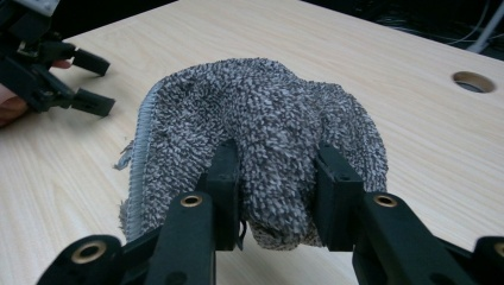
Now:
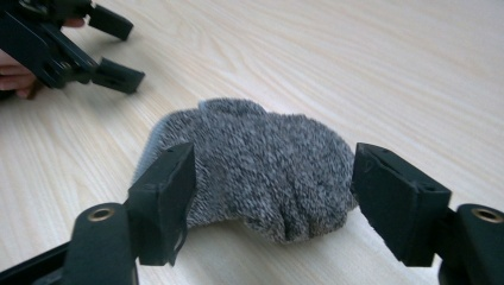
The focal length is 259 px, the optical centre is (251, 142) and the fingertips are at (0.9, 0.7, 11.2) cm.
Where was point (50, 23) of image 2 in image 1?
[39, 63]
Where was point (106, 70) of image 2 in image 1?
[82, 97]
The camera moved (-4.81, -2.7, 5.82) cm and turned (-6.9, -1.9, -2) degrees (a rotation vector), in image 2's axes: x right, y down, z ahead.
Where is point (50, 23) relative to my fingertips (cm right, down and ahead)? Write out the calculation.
Same point in image 1: (39, 63)
Lens distortion: small
Without the rotation = (39, 63) rotated by (6.9, 1.9, 2) degrees = (47, 23)
Disparity in x = 47 − 50 = -3 px, too small to triangulate
Estimated depth ≈ 20.9 cm
Right of the camera ≈ -16.4 cm
Down from the camera ≈ -9.7 cm
From the fingertips = (right, down, depth) − fingertips = (-16.4, -9.7, 20.9) − (0.9, 0.7, 11.2) = (-17.3, -10.4, 9.7) cm
Between the fingers? no
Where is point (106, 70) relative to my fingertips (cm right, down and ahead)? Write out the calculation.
Same point in image 1: (82, 97)
Lens distortion: small
Without the rotation = (82, 97) rotated by (6.9, 1.9, 2) degrees = (91, 59)
Disparity in x = 91 − 106 = -15 px
Pixels from centre = 91 − 251 = -160 px
Depth = (focal length × move right − pixels from centre × move ahead) / disparity = (259 × (-4.81) − (-160) × 5.82) / (-15) = (-1245.79 − (-931.2)) / (-15) = -314.59 / (-15) = 21.0 cm
Right of the camera = (x − centre x) × depth / focal length = (106 − 251) × 21.0 / 259 = -11.8 cm
Down from the camera = (y − centre y) × depth / focal length = (70 − 142) × 21.0 / 259 = -5.8 cm
From the fingertips = (right, down, depth) − fingertips = (-11.8, -5.8, 21.0) − (0.9, 0.7, 11.2) = (-12.7, -6.5, 9.8) cm
Between the fingers? no
